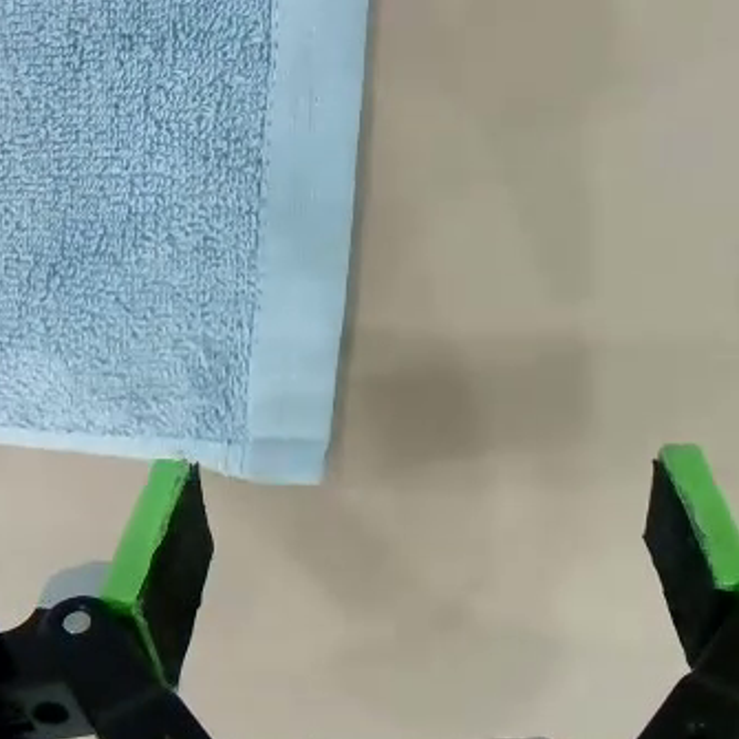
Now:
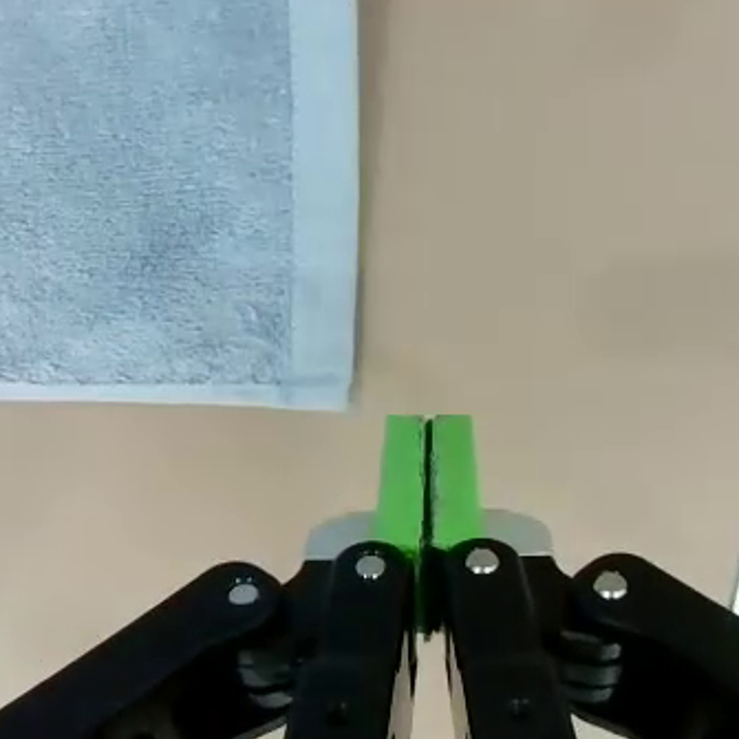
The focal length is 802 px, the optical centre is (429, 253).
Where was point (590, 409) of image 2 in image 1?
hidden
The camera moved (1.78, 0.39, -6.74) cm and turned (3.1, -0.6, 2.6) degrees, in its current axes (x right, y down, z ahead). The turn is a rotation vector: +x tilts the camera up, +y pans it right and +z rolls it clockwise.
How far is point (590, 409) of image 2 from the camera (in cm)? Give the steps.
Match in image 1: hidden, so can't triangulate
Depth by eye ≈ 24.6 cm
